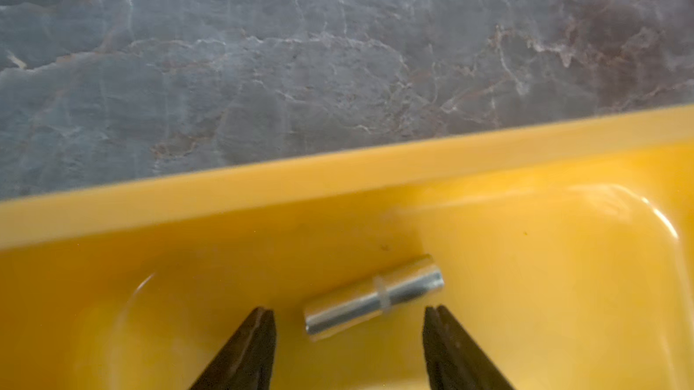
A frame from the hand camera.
Q1. How long does the thin socket measure from end to end? No need to be exact.
A1. 47 millimeters

